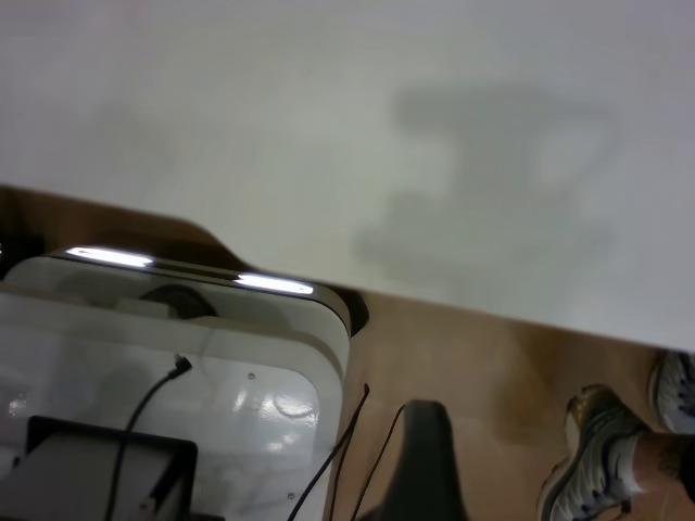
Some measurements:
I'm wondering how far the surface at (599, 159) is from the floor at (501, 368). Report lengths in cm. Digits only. 81.4
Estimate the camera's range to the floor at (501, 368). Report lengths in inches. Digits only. 47.0
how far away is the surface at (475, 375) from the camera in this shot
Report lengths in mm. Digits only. 1200
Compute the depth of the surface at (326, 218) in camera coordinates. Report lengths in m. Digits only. 0.447
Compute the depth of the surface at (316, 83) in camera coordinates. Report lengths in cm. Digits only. 42.7
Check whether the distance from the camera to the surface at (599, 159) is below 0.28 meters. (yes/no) no
